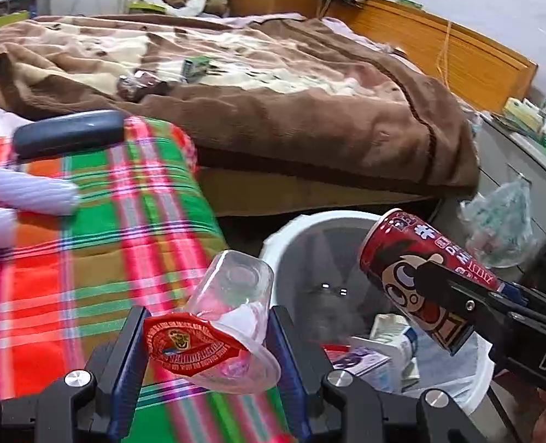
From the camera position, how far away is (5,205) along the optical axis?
0.246 m

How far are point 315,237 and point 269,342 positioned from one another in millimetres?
238

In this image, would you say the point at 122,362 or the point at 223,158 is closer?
the point at 122,362

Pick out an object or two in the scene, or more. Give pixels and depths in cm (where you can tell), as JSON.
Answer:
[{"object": "red foil lid", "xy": [185, 344], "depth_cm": 9.0}, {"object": "clear plastic jelly cup", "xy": [234, 297]}, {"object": "bin", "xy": [285, 238], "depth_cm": 29.9}, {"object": "dark glasses case", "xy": [69, 131]}, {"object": "brown blanket", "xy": [269, 90]}]

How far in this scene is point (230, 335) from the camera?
8.9 cm

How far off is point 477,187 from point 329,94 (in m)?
0.535

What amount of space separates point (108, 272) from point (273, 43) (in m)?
1.363

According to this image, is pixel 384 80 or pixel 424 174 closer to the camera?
pixel 424 174

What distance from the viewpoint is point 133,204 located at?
0.947 ft

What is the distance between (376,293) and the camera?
396mm

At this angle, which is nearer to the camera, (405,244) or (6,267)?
(405,244)

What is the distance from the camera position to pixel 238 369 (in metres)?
0.092

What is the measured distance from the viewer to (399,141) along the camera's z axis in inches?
31.92

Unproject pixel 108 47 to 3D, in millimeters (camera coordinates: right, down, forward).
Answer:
(-504, -571, 885)

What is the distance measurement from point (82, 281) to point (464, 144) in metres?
1.031

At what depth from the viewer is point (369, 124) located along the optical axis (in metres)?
0.779

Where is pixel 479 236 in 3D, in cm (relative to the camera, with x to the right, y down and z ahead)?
(61.0, 3.8, 84.9)

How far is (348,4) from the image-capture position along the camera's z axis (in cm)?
170.3
